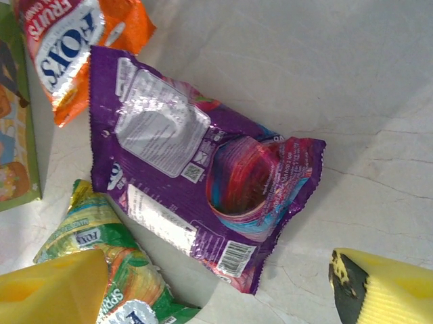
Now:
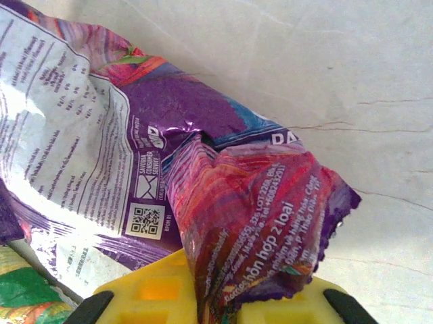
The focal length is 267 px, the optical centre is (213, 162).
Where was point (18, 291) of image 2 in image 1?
[116, 236]
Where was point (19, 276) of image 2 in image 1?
[117, 227]
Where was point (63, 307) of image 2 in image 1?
[141, 254]
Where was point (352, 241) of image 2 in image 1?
[337, 207]
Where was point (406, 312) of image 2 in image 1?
hidden
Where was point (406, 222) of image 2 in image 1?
[370, 194]
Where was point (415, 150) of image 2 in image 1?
[370, 146]
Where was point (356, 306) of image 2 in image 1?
on the gripper
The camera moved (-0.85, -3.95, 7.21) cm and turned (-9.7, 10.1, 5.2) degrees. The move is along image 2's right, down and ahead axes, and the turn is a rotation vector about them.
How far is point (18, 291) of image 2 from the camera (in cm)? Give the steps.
Match in image 1: (116, 236)
Lens distortion: small
Without the rotation = (116, 236) rotated by (9.7, -10.1, -5.2) degrees = (69, 204)
Shift in y = 204 - 291 = -87 px
Pixels from centre = 204 - 162 = 42 px
Depth = (focal length * move down - pixels from centre * move ahead) / shift = (267 * (-3.95) - 42 * 7.21) / (-87) = (-1054.65 - 302.82) / (-87) = -1357.47 / (-87) = 15.6 cm
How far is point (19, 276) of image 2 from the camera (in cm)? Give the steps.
Match in image 1: (117, 227)
Lens distortion: small
Without the rotation = (117, 227) rotated by (9.7, -10.1, -5.2) degrees = (68, 195)
Shift in y = 195 - 276 = -81 px
Pixels from centre = 195 - 162 = 33 px
Depth = (focal length * move down - pixels from centre * move ahead) / shift = (267 * (-3.95) - 33 * 7.21) / (-81) = (-1054.65 - 237.93) / (-81) = -1292.58 / (-81) = 16.0 cm
